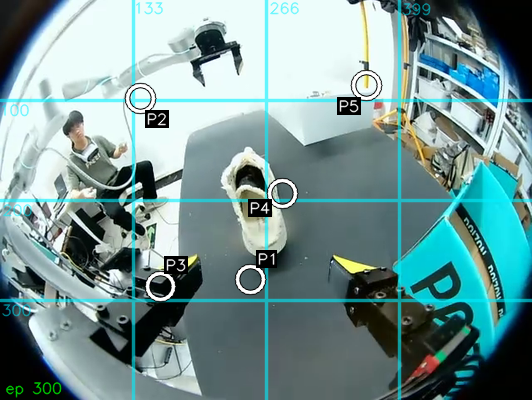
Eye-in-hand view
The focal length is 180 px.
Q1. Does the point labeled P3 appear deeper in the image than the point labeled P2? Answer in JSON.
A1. {"estimate": false}

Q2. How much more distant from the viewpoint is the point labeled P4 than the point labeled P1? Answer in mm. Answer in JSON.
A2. {"estimate_mm": 114}

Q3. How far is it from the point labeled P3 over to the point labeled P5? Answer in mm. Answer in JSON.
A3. {"estimate_mm": 1639}

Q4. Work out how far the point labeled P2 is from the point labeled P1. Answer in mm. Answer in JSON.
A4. {"estimate_mm": 1692}

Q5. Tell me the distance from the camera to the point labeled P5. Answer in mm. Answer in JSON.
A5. {"estimate_mm": 1049}

